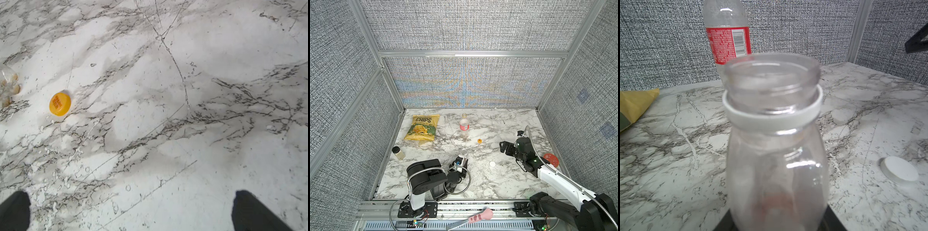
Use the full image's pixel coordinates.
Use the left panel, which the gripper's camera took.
Operator: Suppose you drive the end effector forward by 8 centimeters. Would you still come up short of the orange cap at (59,104)? Yes or no?
Robot: yes
Operator: Whether the orange cap at (59,104) is to the gripper's right. Yes or no?
Robot: no
